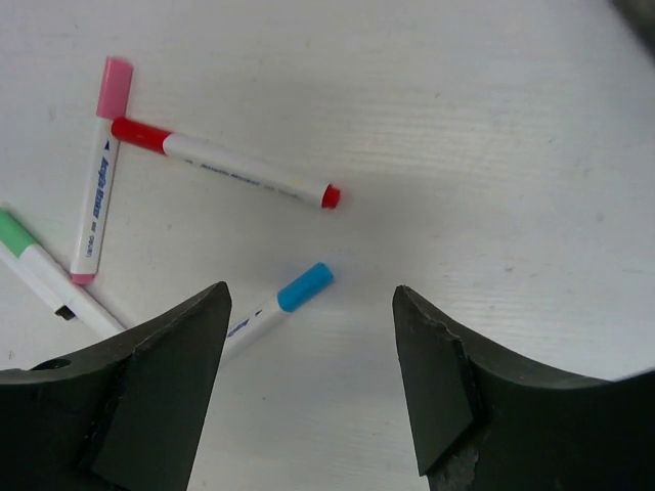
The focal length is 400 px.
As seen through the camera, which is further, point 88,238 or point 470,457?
point 88,238

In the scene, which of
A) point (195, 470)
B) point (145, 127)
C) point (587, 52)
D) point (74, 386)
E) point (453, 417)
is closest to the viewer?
point (74, 386)

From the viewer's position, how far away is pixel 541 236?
0.195m

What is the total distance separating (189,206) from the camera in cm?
21.6

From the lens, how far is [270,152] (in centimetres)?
20.5

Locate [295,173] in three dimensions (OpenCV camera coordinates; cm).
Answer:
(-1.6, -4.0, 20.3)

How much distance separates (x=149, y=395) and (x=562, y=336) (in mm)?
195

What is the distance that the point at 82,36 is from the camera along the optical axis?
0.681 ft

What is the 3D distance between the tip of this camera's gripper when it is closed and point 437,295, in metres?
0.085

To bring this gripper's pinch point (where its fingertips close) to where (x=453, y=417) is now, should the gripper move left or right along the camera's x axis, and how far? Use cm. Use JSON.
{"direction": "right", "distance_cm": 3.2}

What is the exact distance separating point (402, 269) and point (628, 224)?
10.9 centimetres

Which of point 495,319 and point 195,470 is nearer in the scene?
point 495,319

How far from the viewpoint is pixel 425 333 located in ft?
0.344

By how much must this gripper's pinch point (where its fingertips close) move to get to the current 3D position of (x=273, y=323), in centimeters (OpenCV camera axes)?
(-2.3, 2.3, 7.0)

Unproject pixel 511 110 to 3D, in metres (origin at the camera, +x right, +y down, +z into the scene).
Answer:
(0.086, -0.066, 0.187)

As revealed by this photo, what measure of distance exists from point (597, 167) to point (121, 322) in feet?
0.867

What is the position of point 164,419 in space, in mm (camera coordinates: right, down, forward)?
(-38, 39, 93)

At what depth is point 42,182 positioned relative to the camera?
225mm

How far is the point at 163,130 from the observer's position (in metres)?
0.209

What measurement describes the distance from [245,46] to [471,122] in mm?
117

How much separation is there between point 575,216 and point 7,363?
1.104 feet

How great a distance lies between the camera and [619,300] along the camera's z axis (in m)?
0.195

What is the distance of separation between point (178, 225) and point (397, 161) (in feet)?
0.399

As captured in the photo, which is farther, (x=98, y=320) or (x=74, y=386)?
(x=98, y=320)

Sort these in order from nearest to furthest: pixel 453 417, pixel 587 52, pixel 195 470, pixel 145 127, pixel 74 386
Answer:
1. pixel 74 386
2. pixel 453 417
3. pixel 587 52
4. pixel 145 127
5. pixel 195 470

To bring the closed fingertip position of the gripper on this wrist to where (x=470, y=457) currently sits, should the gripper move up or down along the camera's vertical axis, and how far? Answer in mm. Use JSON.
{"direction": "down", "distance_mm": 22}

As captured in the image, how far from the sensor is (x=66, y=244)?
0.229 m
